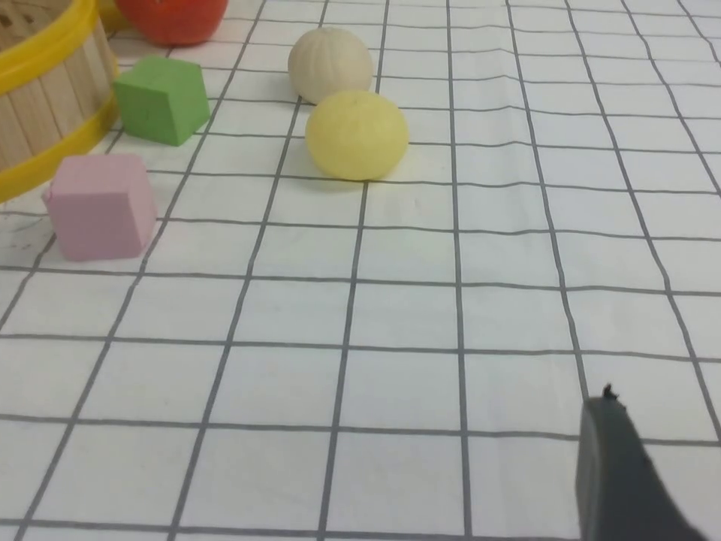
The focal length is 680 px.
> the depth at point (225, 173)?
0.377 m
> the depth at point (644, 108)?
0.420 m
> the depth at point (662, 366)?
0.267 m
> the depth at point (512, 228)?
0.337 m
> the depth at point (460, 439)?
0.246 m
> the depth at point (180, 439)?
0.252 m
